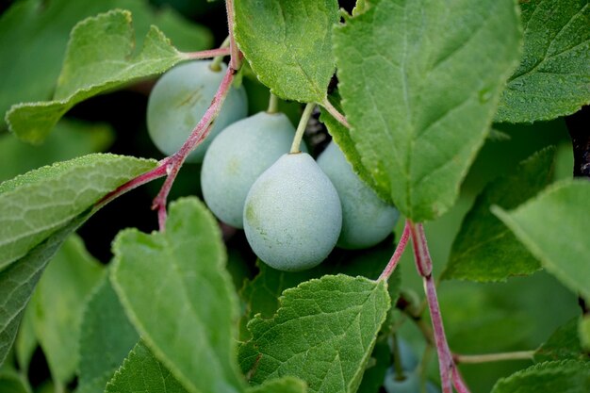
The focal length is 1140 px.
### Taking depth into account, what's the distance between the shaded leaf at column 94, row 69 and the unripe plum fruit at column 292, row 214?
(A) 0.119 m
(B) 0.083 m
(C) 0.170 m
B

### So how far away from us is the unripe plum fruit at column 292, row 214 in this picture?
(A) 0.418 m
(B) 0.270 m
B

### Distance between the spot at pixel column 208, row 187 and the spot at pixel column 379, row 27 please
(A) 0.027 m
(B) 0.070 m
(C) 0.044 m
B

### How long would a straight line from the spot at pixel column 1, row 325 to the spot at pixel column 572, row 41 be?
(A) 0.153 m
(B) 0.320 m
A

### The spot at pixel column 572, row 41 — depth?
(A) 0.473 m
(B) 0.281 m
B

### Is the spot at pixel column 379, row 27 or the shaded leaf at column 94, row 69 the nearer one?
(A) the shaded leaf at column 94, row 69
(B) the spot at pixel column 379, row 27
B

